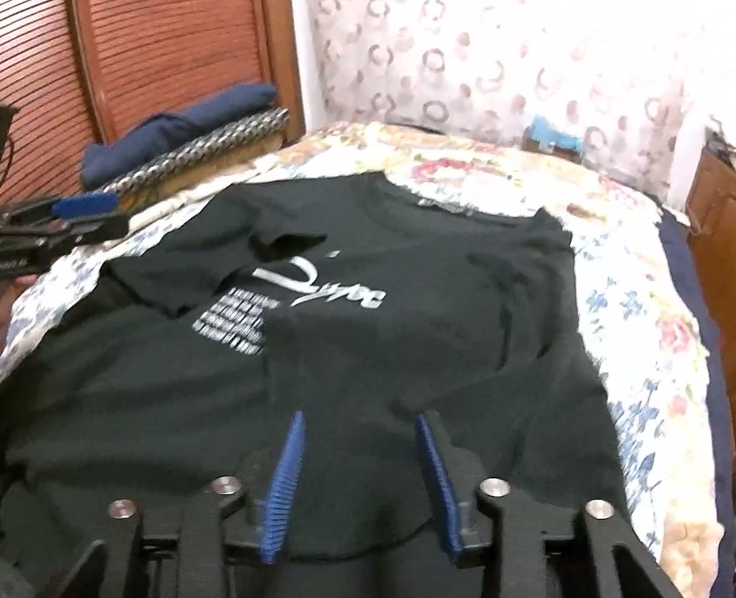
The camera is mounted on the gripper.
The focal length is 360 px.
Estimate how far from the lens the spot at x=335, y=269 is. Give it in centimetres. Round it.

29 centimetres

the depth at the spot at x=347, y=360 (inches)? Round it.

9 inches

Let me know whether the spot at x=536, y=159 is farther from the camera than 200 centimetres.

no

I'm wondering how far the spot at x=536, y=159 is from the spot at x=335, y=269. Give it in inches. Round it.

49 inches

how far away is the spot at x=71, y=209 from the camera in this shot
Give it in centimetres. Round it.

21 centimetres

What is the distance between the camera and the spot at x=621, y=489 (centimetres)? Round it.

13 centimetres

